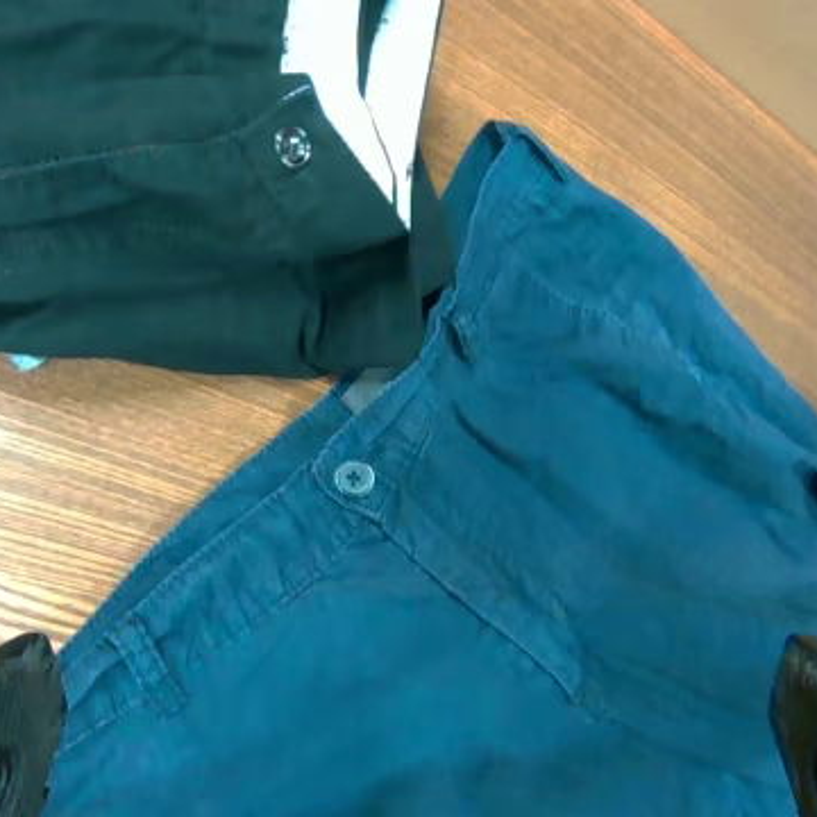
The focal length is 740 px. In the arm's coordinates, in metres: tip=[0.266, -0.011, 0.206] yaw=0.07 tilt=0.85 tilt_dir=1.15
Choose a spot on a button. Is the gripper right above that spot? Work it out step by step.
Button: at (355, 473)
Where the gripper would land: (147, 630)
Gap right in the picture ≈ 0.083 m
Gap up in the picture ≈ 0.069 m
Picture right, in the arm's axes = (cos(yaw), sin(yaw)) = (cos(0.07), sin(0.07)) = (0.998, 0.070)
Picture up, in the arm's axes = (-sin(yaw), cos(yaw)) = (-0.070, 0.998)
Move = gap right × picture right + gap up × picture up = 0.083 × (0.998, 0.070) + 0.069 × (-0.070, 0.998) = (0.078, 0.075) m
New position = tip + move = (0.266, -0.011) + (0.078, 0.075) = (0.344, 0.064) m
Distance to move = √(0.078² + 0.075²) = 0.108 m
Lined up (within 0.02 m)? 0.108 ≥ 0.02, so no
